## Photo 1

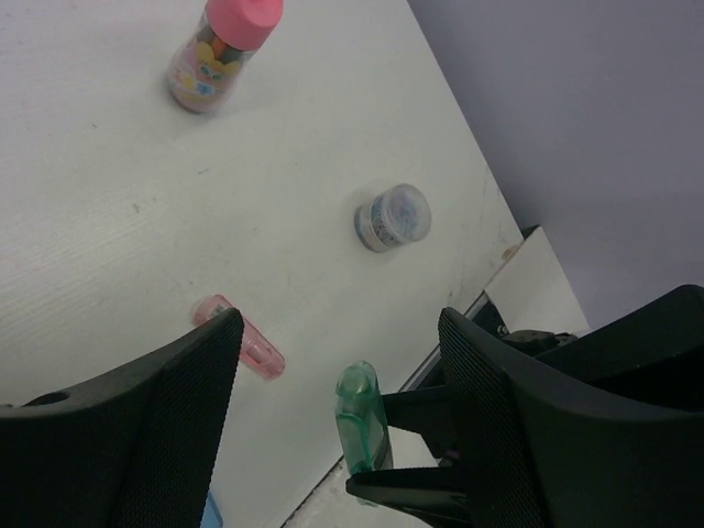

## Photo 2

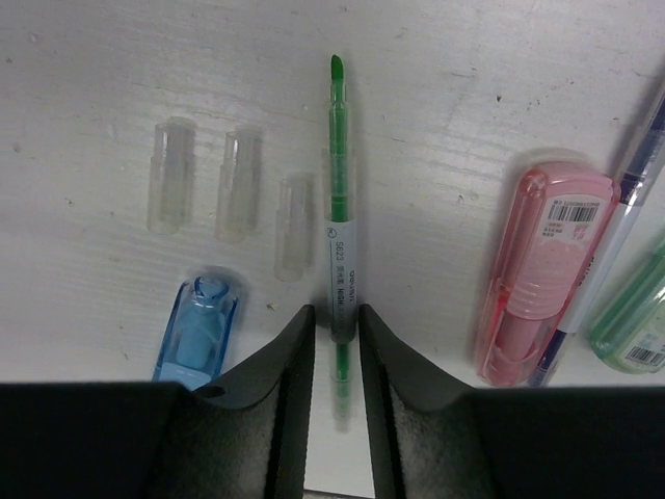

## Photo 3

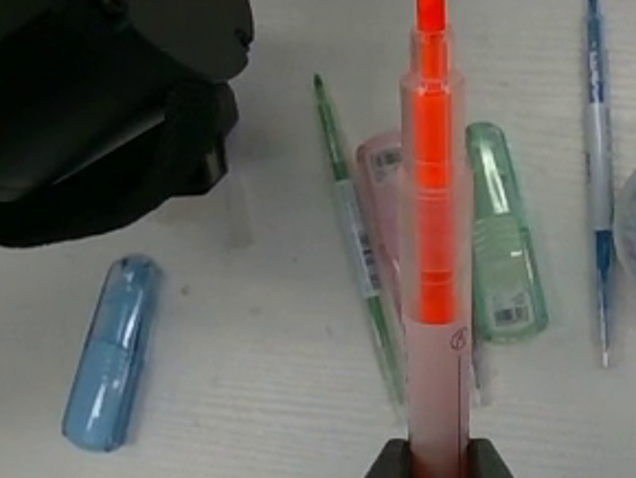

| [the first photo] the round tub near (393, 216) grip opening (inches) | 2.2 |
